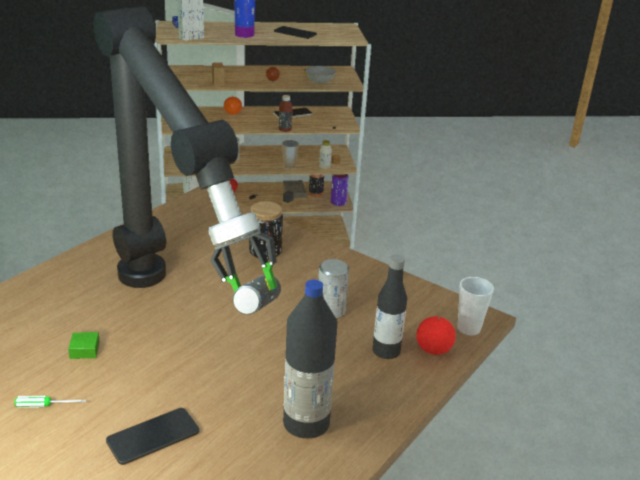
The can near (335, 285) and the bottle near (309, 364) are 0.4 m apart.
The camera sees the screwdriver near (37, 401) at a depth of 1.5 m.
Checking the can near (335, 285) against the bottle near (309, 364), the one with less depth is the bottle.
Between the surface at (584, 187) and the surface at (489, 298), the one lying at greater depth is the surface at (584, 187).
